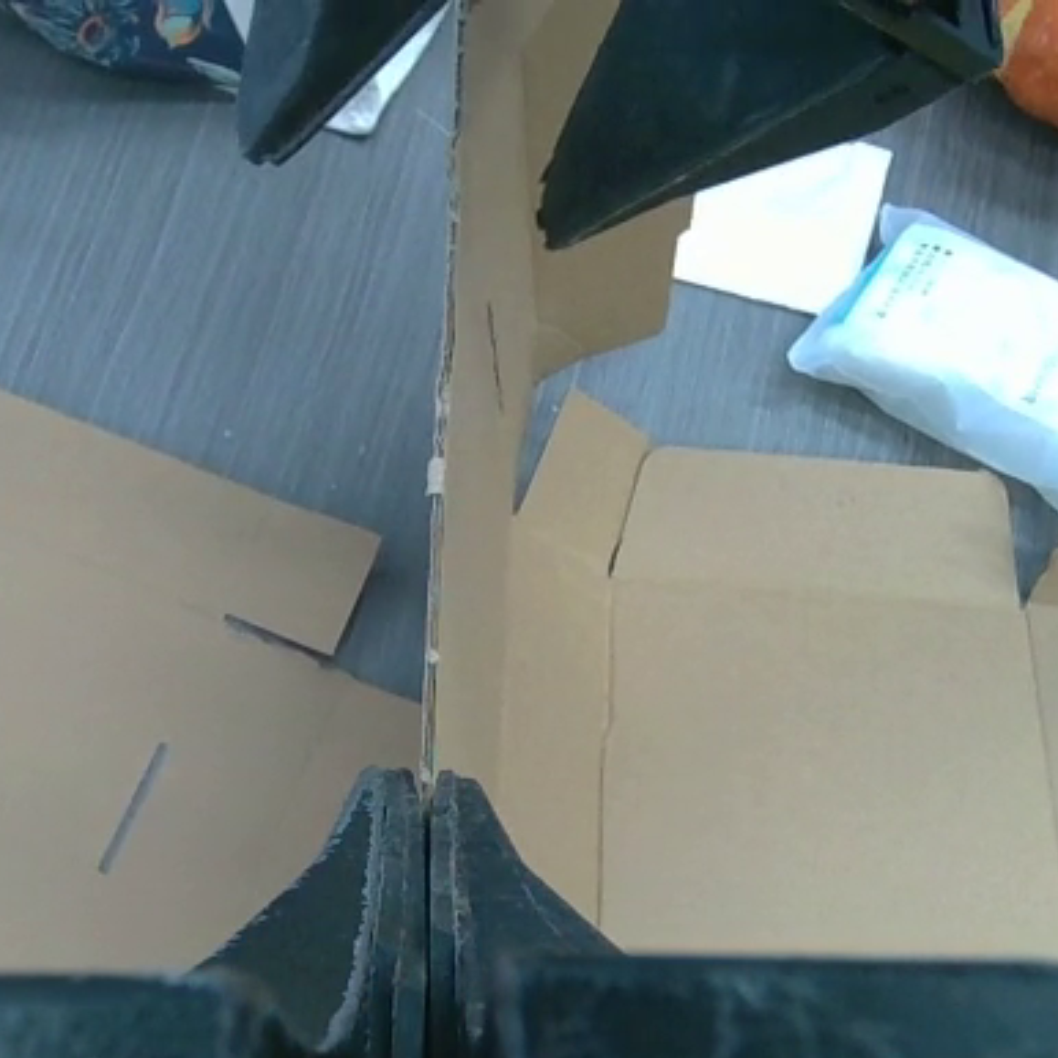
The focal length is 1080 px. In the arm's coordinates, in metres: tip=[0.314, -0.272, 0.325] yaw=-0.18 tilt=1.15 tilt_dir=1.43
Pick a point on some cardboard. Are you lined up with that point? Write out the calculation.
Cardboard: at (757, 700)
Where the gripper would land if it went straight down: (494, 908)
Error right in the image ~ 0.112 m
Error up in the image ~ 0.084 m
Image right, in the arm's axes = (cos(yaw), sin(yaw)) = (cos(-0.18), sin(-0.18)) = (0.984, -0.179)
Image up, in the arm's axes = (-sin(yaw), cos(yaw)) = (0.179, 0.984)
Move = error right * image right + error up * image up = 0.112 * (0.984, -0.179) + 0.084 * (0.179, 0.984) = (0.125, 0.063) m
Target = tip + move = (0.314, -0.272) + (0.125, 0.063) = (0.439, -0.209) m
Distance to move = sqrt(0.125**2 + 0.063**2) = 0.140 m
Lined up (within 0.02 m)? 0.140 >= 0.02, so no
